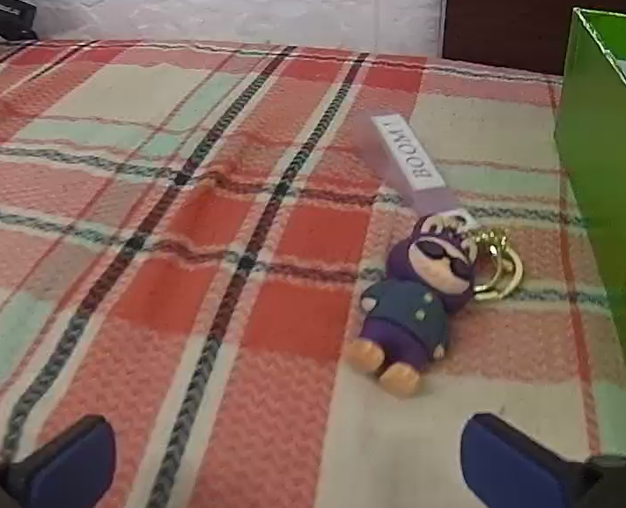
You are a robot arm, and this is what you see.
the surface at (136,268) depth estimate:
23.5 centimeters
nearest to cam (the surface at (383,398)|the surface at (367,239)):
the surface at (383,398)
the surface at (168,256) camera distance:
23.9 centimeters
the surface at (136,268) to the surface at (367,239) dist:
8.6 centimeters
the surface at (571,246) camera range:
24.0 centimeters
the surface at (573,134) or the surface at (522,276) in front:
the surface at (522,276)
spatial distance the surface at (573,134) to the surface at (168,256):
17.9 centimeters
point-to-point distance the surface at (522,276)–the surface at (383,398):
7.3 centimeters
